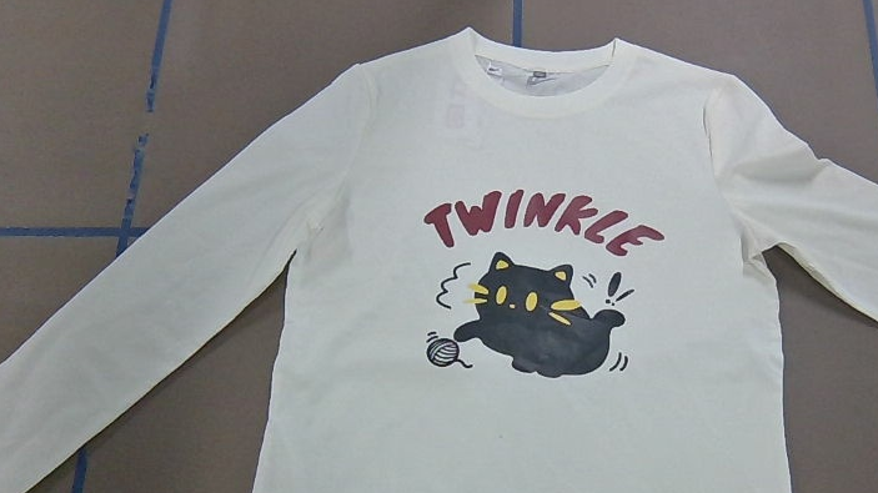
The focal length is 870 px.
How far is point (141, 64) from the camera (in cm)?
96.9
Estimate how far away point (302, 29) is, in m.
0.985
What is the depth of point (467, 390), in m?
0.834
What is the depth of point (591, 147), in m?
0.933
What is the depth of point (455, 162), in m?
0.929
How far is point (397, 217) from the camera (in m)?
0.902
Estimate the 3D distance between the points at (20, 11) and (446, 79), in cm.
49.2
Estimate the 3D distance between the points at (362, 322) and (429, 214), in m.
0.135
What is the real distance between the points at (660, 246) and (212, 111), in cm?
50.1
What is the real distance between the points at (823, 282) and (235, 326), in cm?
58.5
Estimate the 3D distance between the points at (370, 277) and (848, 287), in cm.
48.1
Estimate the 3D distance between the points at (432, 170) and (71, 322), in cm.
38.8
